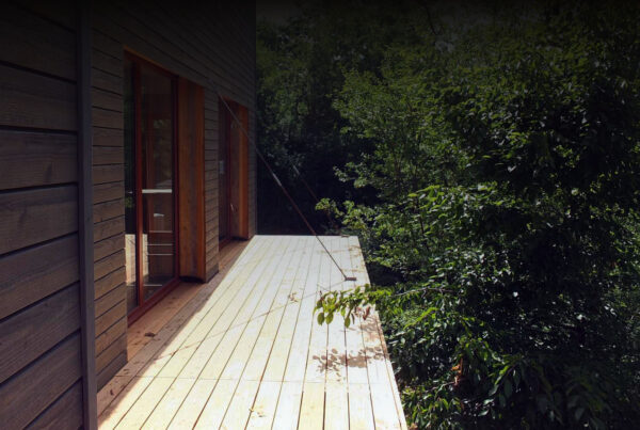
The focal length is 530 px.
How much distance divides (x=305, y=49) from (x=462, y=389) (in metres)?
11.6

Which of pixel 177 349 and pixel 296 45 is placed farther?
pixel 296 45

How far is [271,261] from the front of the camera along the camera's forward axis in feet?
18.3

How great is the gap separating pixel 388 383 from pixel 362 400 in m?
0.23

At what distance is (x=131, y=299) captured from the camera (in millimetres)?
3443

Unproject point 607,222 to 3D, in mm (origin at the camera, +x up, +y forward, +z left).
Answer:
(-54, 3814, -2064)

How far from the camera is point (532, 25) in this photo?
169 inches

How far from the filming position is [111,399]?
7.93ft

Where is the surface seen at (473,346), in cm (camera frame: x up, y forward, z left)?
(-86, 348, -100)

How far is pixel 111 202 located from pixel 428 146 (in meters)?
4.94

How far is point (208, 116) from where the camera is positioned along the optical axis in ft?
15.3

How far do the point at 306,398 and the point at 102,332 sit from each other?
41.0 inches

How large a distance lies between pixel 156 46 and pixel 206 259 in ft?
6.20

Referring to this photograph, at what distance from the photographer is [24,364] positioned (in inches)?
42.5

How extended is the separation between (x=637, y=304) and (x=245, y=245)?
4.26m

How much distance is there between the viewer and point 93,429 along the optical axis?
4.46 feet

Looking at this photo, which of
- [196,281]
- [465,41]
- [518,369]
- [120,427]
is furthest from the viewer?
[465,41]

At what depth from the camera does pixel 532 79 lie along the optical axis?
3816mm

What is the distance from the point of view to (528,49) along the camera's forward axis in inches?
155

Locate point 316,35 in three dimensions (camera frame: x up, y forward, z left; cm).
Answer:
(485, 1438, 10)

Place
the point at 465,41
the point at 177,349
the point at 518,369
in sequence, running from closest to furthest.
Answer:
the point at 177,349 < the point at 518,369 < the point at 465,41
